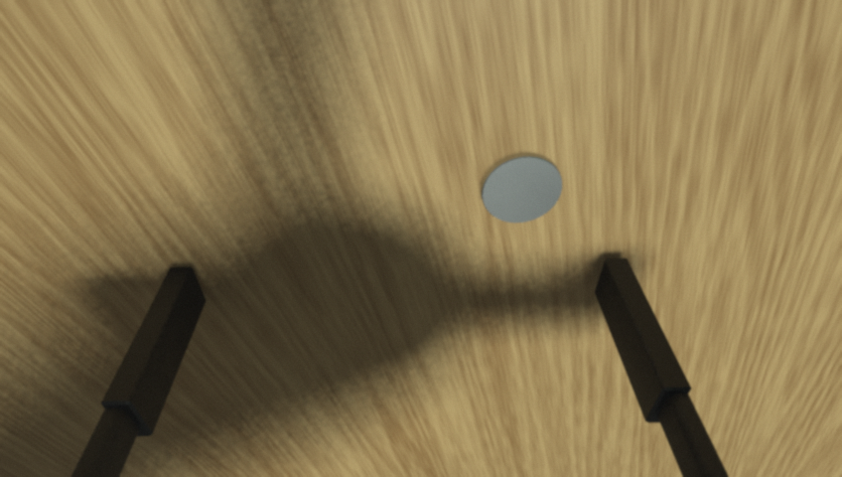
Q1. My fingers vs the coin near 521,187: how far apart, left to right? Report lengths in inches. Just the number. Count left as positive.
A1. -1.1

